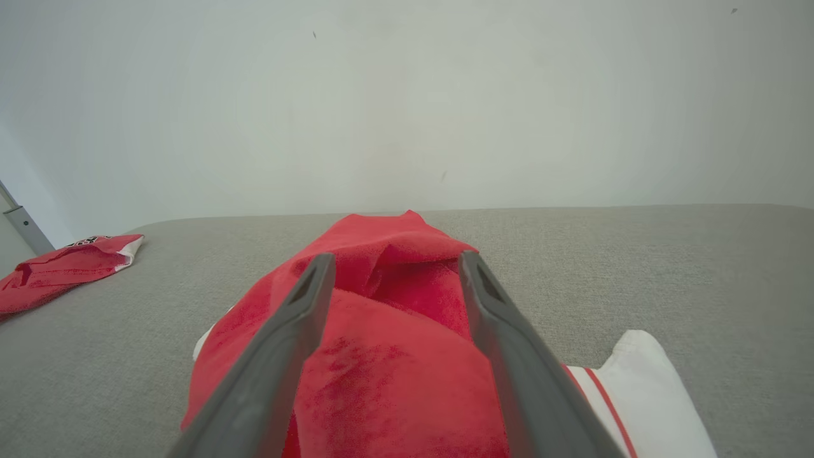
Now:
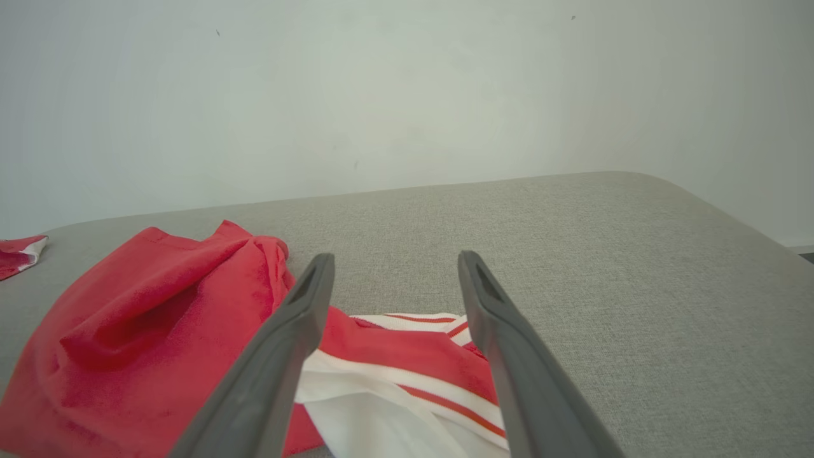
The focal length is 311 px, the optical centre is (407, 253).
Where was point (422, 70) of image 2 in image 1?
[534, 73]
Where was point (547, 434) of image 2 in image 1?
on the gripper
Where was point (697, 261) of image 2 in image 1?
out of view
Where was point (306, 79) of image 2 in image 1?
[401, 83]
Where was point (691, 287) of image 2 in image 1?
out of view
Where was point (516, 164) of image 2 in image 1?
[637, 184]
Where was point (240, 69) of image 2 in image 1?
[334, 73]
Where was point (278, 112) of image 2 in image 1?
[369, 118]
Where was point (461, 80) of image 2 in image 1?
[580, 84]
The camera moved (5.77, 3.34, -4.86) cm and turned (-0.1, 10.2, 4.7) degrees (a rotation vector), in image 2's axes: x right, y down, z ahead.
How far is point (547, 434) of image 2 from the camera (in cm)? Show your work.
In image 1: it moves with the camera, so can't triangulate
Depth ≈ 5.5 cm
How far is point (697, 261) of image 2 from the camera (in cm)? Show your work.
In image 1: out of view, so can't triangulate
Depth ≈ 25.5 cm
